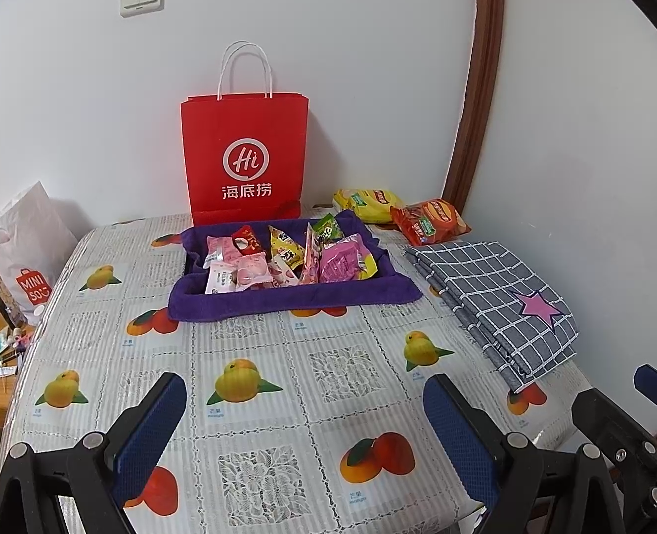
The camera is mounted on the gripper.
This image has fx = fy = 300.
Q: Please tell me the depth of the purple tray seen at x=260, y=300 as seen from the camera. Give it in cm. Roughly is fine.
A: It's about 41 cm away.
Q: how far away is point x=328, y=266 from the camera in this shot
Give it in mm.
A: It's about 473 mm away.
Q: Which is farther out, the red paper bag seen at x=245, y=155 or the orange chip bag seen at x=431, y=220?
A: The orange chip bag, it's more distant.
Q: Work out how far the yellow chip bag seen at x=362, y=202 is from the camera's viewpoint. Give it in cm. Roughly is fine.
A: About 67 cm from the camera.
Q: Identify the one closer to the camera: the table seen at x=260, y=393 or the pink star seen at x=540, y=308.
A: The table sits closer.
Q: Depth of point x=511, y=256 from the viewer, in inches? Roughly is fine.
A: Maybe 24 in.
